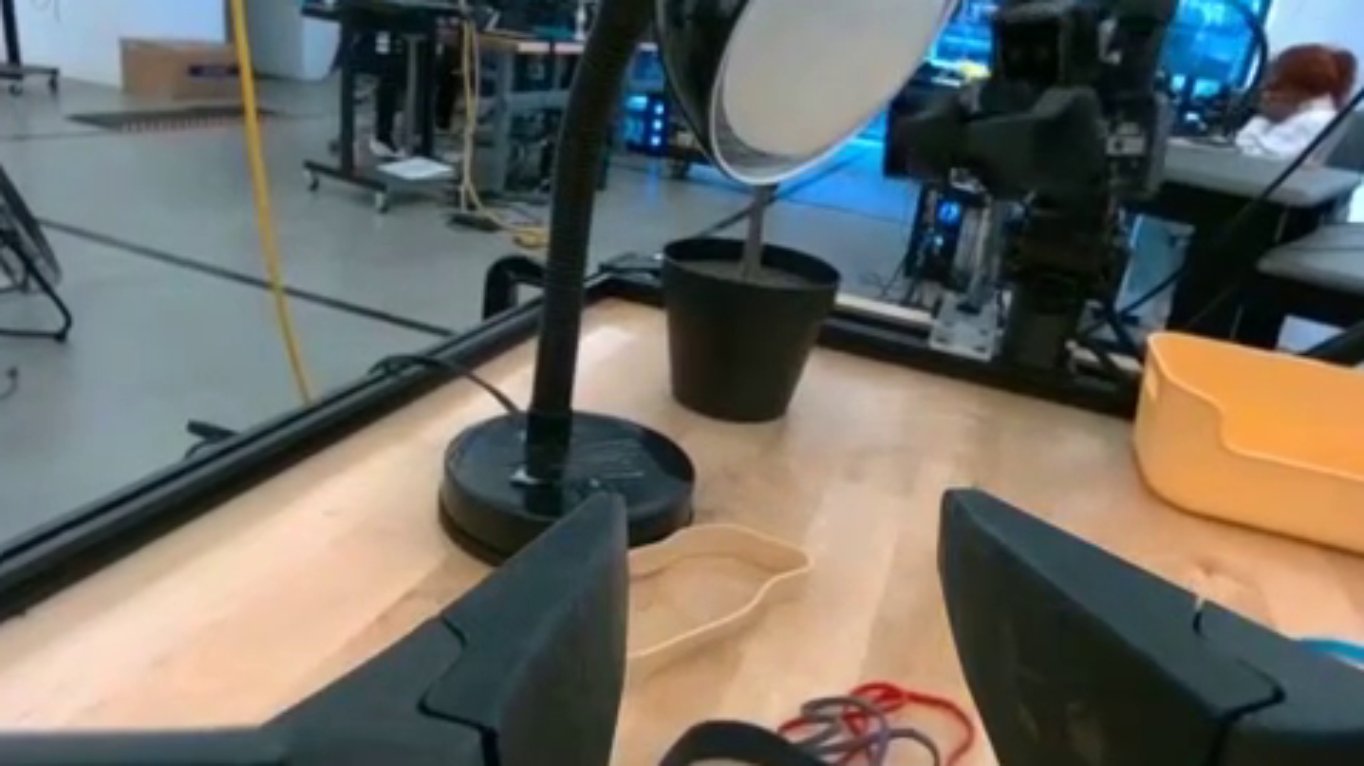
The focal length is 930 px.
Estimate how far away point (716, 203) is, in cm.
515.3
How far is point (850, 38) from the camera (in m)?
0.309
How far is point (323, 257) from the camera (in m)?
3.565
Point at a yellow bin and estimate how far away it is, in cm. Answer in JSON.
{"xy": [1291, 479], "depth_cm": 53.7}
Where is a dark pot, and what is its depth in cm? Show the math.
Pixel: (738, 323)
Edges: (668, 323), (815, 339)
Size in the image = sqrt((815 - 668)^2 + (339 - 323)^2) = 148 px
Physical size ≈ 9.5 cm
Depth = focal length * physical size / size in the image = 930 * 9.5 / 148 = 59.7 cm
